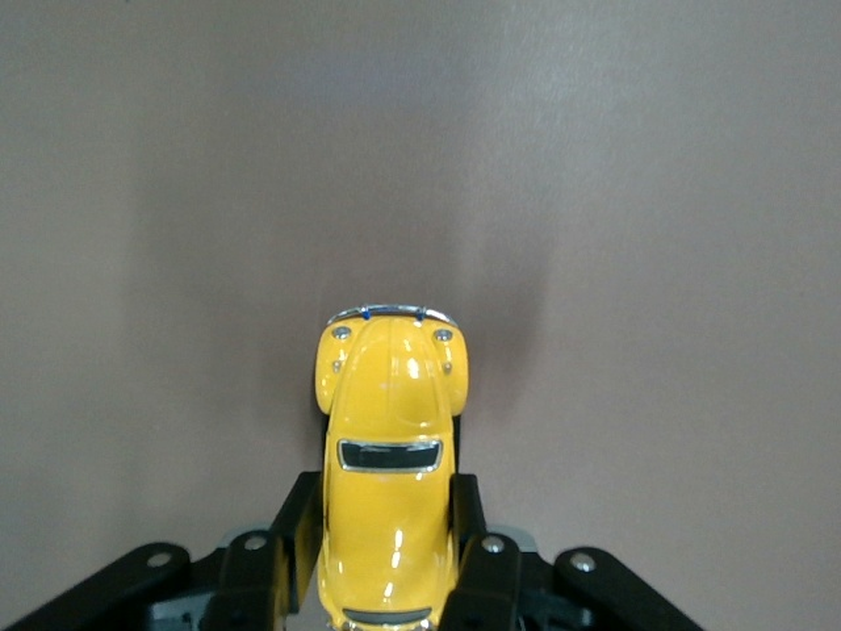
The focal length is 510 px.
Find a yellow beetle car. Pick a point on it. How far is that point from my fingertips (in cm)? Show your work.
Where the fingertips would meet: pixel (390, 502), depth ≈ 16.4 cm
Yellow beetle car: pixel (392, 360), depth ≈ 14.7 cm
Ahead = object depth − fingertip depth = 14.7 − 16.4 = -1.7 cm
Right of the fingertips ≈ 0.2 cm
Down from the fingertips ≈ -4.7 cm
Distance = √(ahead² + right² + down²) = √((-1.7)² + 0.2² + (-4.7)²) = 5.0 cm
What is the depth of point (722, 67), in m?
0.17
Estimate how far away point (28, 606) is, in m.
0.18
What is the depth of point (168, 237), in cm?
17.0
